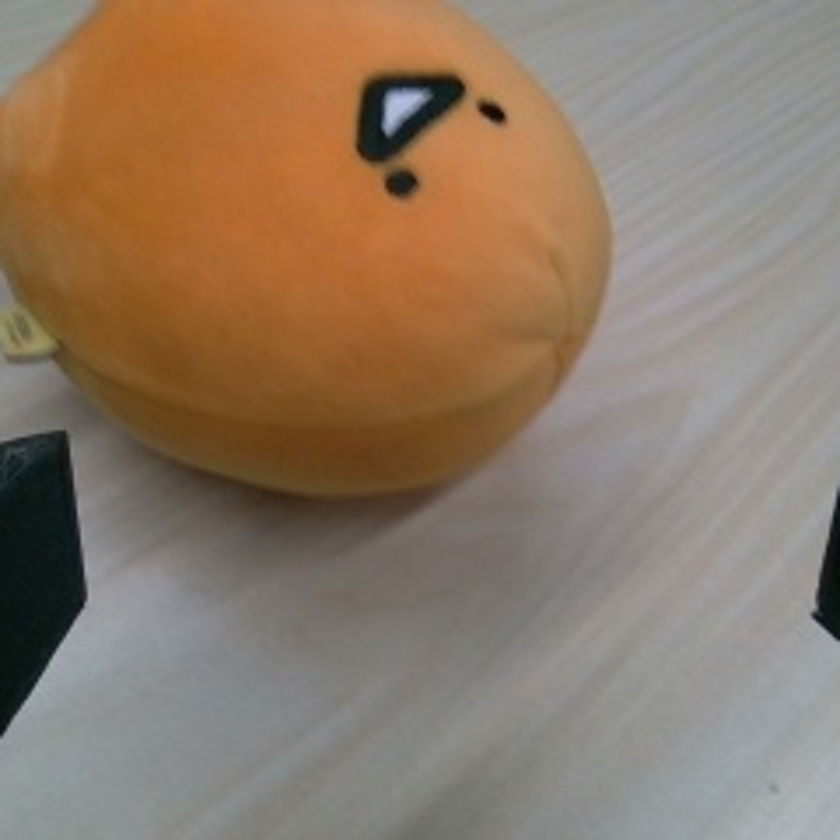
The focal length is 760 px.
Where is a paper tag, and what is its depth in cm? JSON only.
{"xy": [29, 344], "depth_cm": 15.9}
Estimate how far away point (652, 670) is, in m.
0.175
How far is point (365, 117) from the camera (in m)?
0.134
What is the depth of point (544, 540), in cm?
19.3
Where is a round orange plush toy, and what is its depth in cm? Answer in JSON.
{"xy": [274, 194], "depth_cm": 13.3}
